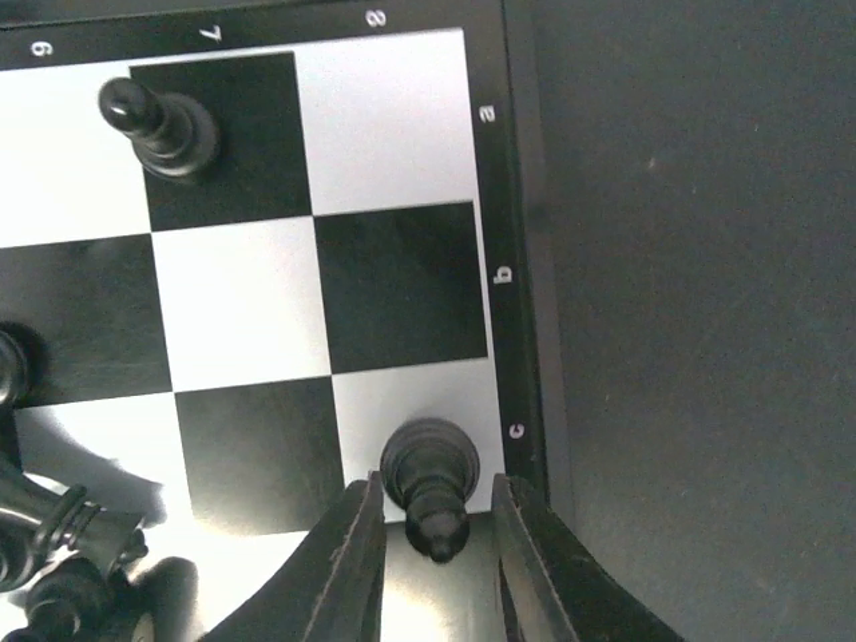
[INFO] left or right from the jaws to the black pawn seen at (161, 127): left
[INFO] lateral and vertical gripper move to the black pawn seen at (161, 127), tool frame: left 46 millimeters / up 63 millimeters
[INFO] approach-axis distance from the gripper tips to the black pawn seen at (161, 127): 17 millimeters
